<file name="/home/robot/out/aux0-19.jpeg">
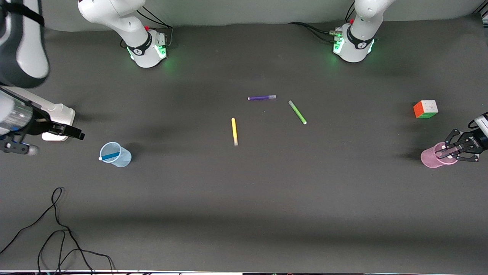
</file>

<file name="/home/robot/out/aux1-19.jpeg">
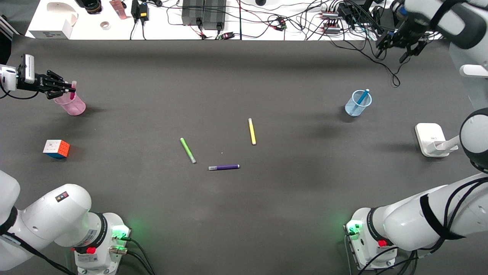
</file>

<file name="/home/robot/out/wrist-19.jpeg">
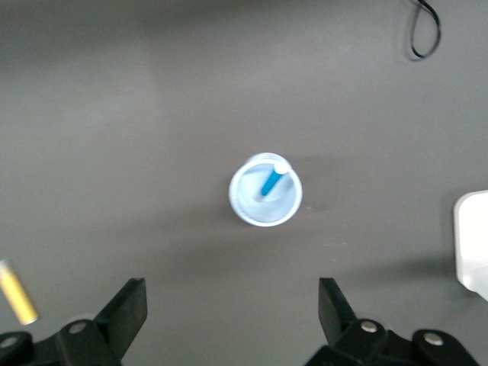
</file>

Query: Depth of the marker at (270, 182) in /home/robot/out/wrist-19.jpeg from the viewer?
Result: 37.7 centimetres
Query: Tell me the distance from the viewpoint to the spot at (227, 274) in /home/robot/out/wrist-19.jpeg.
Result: 51.8 centimetres
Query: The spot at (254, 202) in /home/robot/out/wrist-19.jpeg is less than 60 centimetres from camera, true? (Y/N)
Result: Y
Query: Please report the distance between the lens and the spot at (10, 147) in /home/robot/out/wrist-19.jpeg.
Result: 49.1 centimetres
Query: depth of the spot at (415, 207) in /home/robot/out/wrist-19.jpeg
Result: 47.1 centimetres
